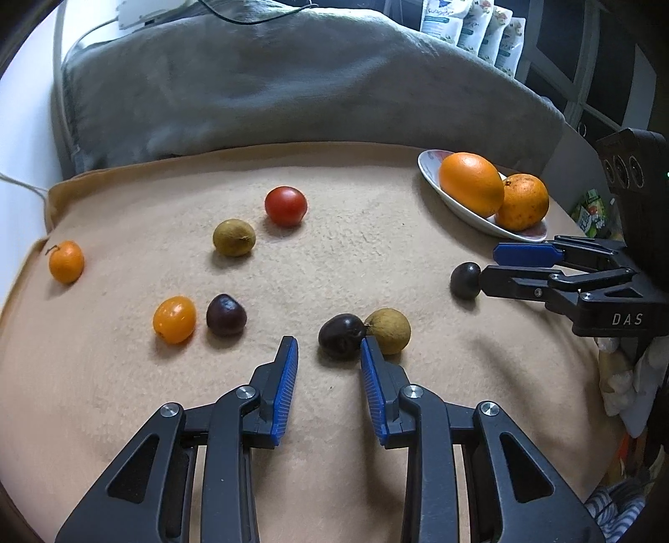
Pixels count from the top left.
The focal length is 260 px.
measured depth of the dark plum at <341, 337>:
12.2 centimetres
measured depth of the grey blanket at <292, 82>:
20.6 centimetres
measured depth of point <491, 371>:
13.1 centimetres
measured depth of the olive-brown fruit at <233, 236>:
15.9 centimetres
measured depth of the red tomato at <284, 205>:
18.3 centimetres
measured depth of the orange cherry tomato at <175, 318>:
11.8 centimetres
